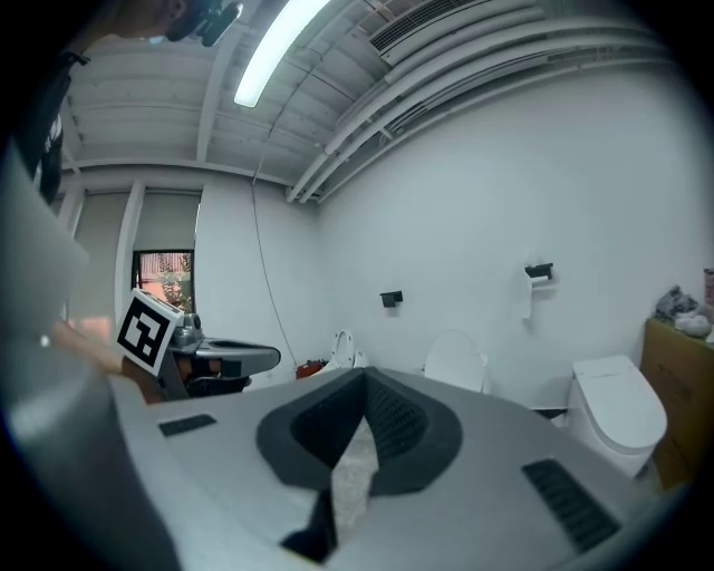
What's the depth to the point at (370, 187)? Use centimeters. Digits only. 169.2
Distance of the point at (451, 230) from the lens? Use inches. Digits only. 45.7
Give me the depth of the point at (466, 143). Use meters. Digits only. 0.967
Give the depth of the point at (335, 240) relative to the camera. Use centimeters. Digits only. 216.3
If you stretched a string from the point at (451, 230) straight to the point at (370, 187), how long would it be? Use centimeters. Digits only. 101.3
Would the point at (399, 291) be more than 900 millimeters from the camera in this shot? Yes
